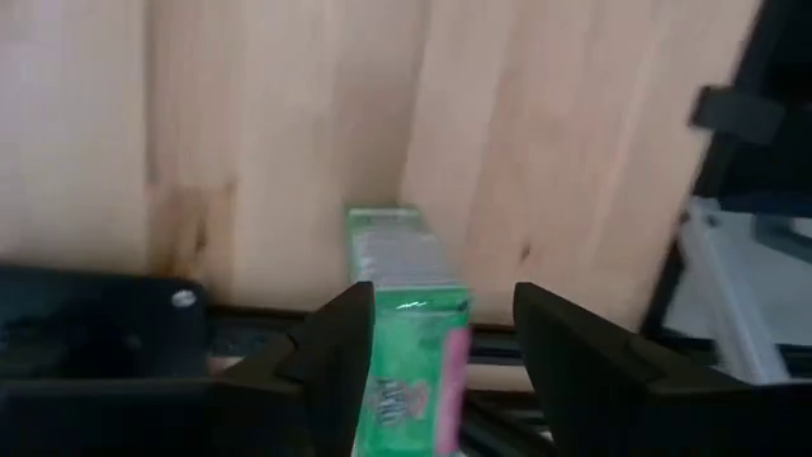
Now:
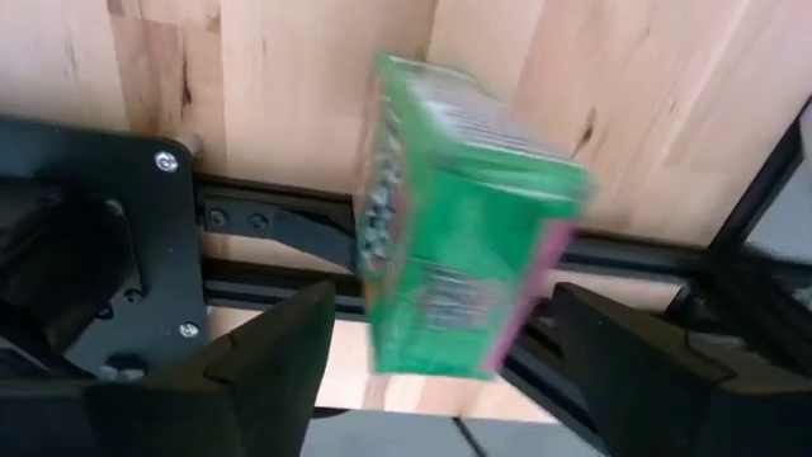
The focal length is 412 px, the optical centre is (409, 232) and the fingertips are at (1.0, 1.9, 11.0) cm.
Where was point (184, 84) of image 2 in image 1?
[199, 232]
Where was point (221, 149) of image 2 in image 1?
[227, 281]
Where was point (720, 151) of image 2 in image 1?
[628, 259]
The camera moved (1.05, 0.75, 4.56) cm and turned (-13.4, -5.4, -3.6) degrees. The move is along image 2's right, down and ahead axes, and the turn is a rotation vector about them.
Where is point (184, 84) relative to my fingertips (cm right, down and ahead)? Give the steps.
Same point in image 1: (199, 232)
Lens distortion: small
Without the rotation = (199, 232) rotated by (13.4, 5.4, 3.6) degrees = (244, 124)
Disparity in x = 244 − 184 = 60 px
Pixels from centre = 244 − 409 = -165 px
Depth = (focal length × move right − pixels from centre × move ahead) / disparity = (412 × 1.05 − (-165) × 4.56) / 60 = (432.6 − (-752.4)) / 60 = 1185 / 60 = 19.8 cm
Right of the camera ≈ -11.0 cm
Down from the camera ≈ -7.2 cm
Offset = (right, down, depth) − fingertips = (-11.0, -7.2, 19.8) − (1.0, 1.9, 11.0) = (-12.0, -9.1, 8.8) cm
Would the fingertips close on that exact spot? no
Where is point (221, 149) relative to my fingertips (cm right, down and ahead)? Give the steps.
Same point in image 1: (227, 281)
Lens distortion: small
Without the rotation = (227, 281) rotated by (13.4, 5.4, 3.6) degrees = (272, 174)
Disparity in x = 272 − 221 = 51 px
Pixels from centre = 272 − 409 = -137 px
Depth = (focal length × move right − pixels from centre × move ahead) / disparity = (412 × 1.05 − (-137) × 4.56) / 51 = (432.6 − (-624.72)) / 51 = 1057.32 / 51 = 20.7 cm
Right of the camera = (x − centre x) × depth / focal length = (221 − 409) × 20.7 / 412 = -9.4 cm
Down from the camera = (y − centre y) × depth / focal length = (149 − 232) × 20.7 / 412 = -4.2 cm
Offset = (right, down, depth) − fingertips = (-9.4, -4.2, 20.7) − (1.0, 1.9, 11.0) = (-10.4, -6.1, 9.7) cm
Would the fingertips close on that exact spot? no
